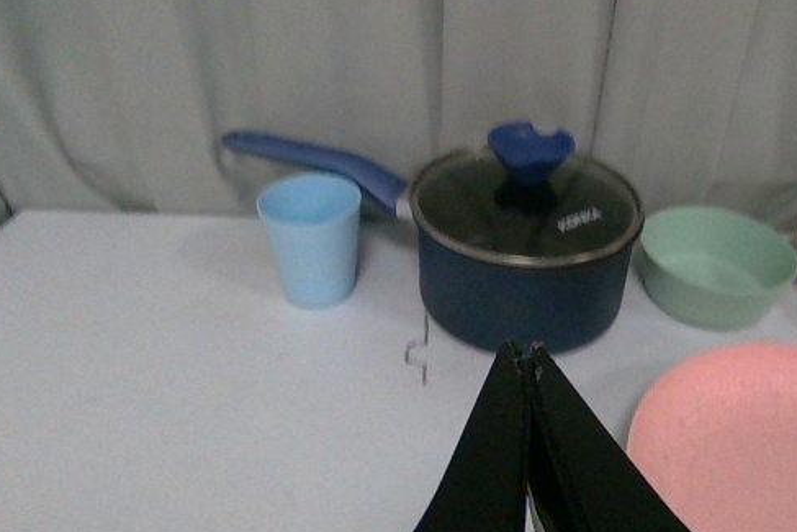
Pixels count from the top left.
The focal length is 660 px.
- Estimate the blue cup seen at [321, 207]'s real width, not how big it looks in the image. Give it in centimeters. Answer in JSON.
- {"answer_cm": 6.3}
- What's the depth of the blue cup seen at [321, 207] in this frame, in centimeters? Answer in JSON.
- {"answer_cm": 51.7}
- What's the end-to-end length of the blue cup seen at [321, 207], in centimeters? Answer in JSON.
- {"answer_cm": 10.3}
